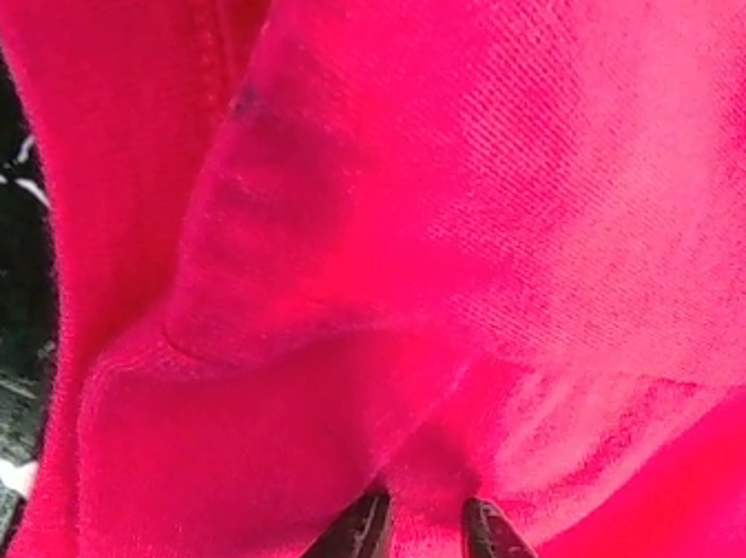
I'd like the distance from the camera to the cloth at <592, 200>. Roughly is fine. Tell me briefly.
The cloth at <592, 200> appears at a camera distance of 0.12 metres.

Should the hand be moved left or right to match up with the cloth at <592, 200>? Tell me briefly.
Compared with the jaws, the cloth at <592, 200> is off to the right.

